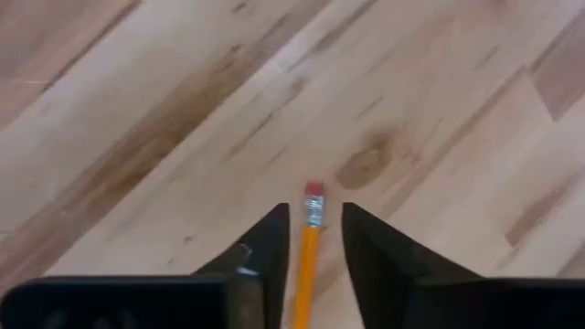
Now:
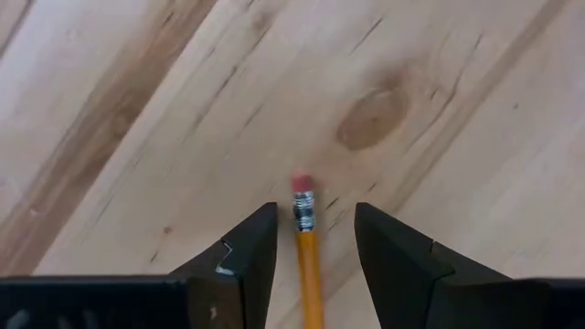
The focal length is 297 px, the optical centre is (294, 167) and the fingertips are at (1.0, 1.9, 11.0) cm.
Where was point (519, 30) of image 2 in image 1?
[464, 119]
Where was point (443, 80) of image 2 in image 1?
[413, 147]
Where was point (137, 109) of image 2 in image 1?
[183, 135]
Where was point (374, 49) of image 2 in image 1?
[372, 119]
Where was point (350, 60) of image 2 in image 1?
[355, 124]
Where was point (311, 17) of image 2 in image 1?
[334, 88]
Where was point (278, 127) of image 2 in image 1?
[296, 164]
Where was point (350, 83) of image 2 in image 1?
[352, 140]
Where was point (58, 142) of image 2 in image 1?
[106, 151]
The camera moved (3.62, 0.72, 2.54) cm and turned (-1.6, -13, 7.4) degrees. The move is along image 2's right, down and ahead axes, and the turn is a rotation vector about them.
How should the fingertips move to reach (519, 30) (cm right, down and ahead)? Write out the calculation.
Same point in image 1: (464, 119)
Lens distortion: small
Without the rotation = (464, 119) rotated by (1.6, 13, -7.4) degrees = (560, 71)
Disparity in x = 560 - 519 = 41 px
Pixels from centre = 560 - 294 = 266 px
Depth = (focal length * move right - pixels from centre * move ahead) / disparity = (297 * 3.62 - 266 * 2.54) / 41 = (1075.14 - 675.64) / 41 = 399.5 / 41 = 9.7 cm
Right of the camera = (x - centre x) * depth / focal length = (519 - 294) * 9.7 / 297 = 7.3 cm
Down from the camera = (y - centre y) * depth / focal length = (30 - 167) * 9.7 / 297 = -4.5 cm
Offset = (right, down, depth) - fingertips = (7.3, -4.5, 9.7) - (1.0, 1.9, 11.0) = (6.3, -6.4, -1.3) cm
Is that point where the fingertips would close? no
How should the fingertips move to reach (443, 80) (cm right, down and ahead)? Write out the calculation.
Same point in image 1: (413, 147)
Lens distortion: small
Without the rotation = (413, 147) rotated by (1.6, 13, -7.4) degrees = (496, 114)
Disparity in x = 496 - 443 = 53 px
Pixels from centre = 496 - 294 = 202 px
Depth = (focal length * move right - pixels from centre * move ahead) / disparity = (297 * 3.62 - 202 * 2.54) / 53 = (1075.14 - 513.08) / 53 = 562.06 / 53 = 10.6 cm
Right of the camera = (x - centre x) * depth / focal length = (443 - 294) * 10.6 / 297 = 5.3 cm
Down from the camera = (y - centre y) * depth / focal length = (80 - 167) * 10.6 / 297 = -3.1 cm
Offset = (right, down, depth) - fingertips = (5.3, -3.1, 10.6) - (1.0, 1.9, 11.0) = (4.3, -5.0, -0.4) cm
Is that point where the fingertips would close? no
